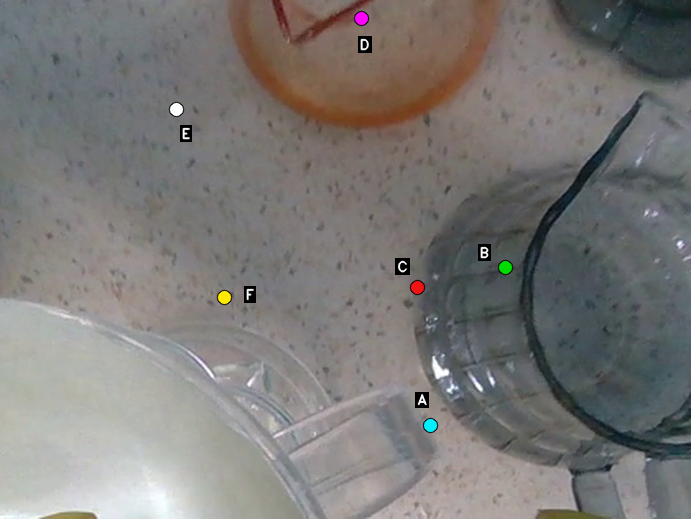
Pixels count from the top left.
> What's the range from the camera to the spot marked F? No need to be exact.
around 0.26 meters
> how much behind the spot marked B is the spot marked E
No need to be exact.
around 0.08 meters
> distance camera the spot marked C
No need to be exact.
around 0.26 meters
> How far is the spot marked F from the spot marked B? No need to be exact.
around 0.12 meters
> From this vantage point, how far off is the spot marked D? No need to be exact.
around 0.27 meters
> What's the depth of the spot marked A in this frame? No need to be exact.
around 0.25 meters
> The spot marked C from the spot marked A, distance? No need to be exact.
around 0.05 meters
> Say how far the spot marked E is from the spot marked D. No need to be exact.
around 0.08 meters
